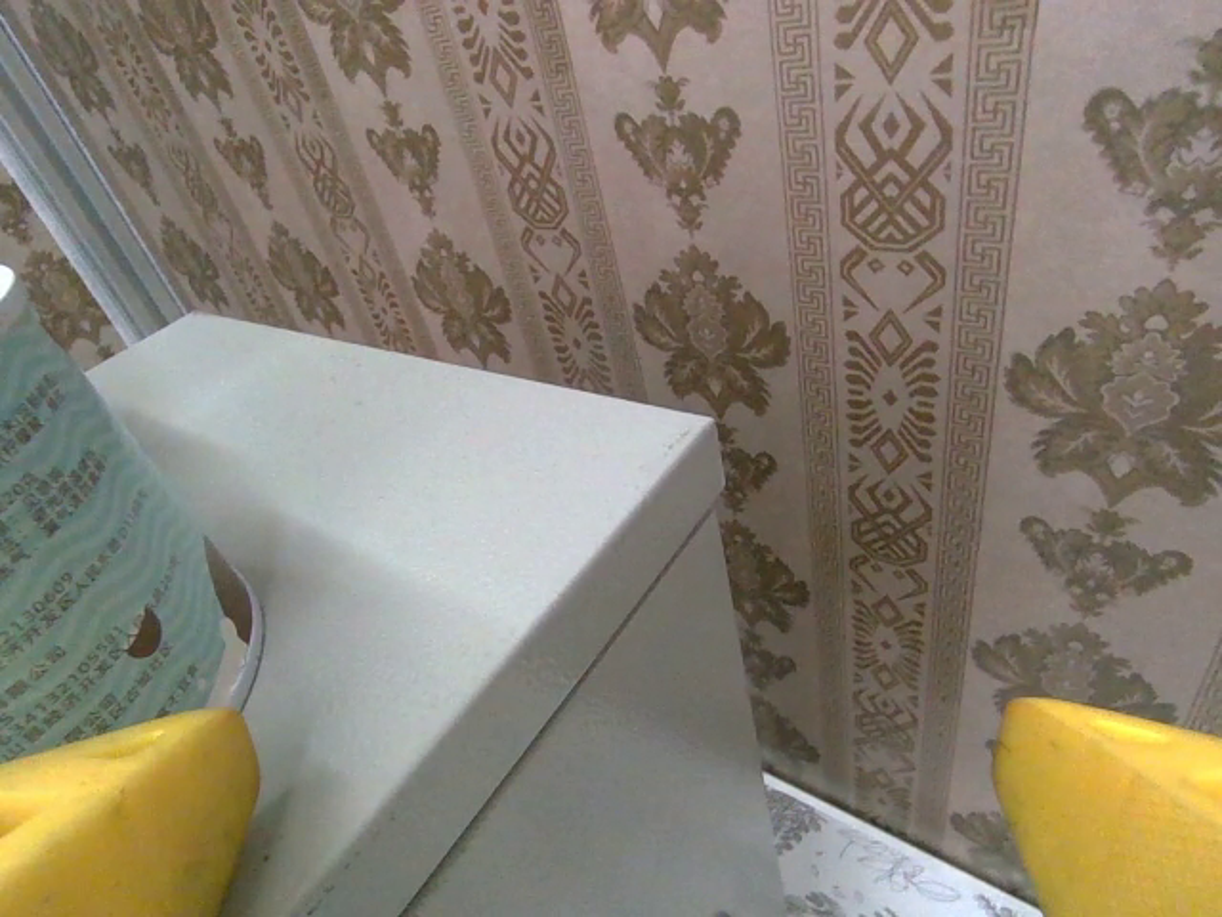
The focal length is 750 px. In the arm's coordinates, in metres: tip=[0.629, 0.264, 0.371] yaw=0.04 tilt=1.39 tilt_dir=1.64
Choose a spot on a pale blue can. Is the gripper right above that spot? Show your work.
Pale blue can: at (86, 595)
Spot straight below the gripper: (629, 752)
Error right in the picture ≈ -0.060 m
Error up in the picture ≈ 0.007 m
Picture right, in the arm's axes = (cos(yaw), sin(yaw)) = (cos(0.04), sin(0.04)) = (0.999, 0.040)
Picture up, in the arm's axes = (-sin(yaw), cos(yaw)) = (-0.040, 0.999)
Move = error right × picture right + error up × picture up = -0.060 × (0.999, 0.040) + 0.007 × (-0.040, 0.999) = (-0.060, 0.005) m
New position = tip + move = (0.629, 0.264) + (-0.060, 0.005) = (0.569, 0.269) m
Distance to move = √((-0.060)² + 0.005²) = 0.060 m
Lined up (within 0.02 m)? 0.060 ≥ 0.02, so no
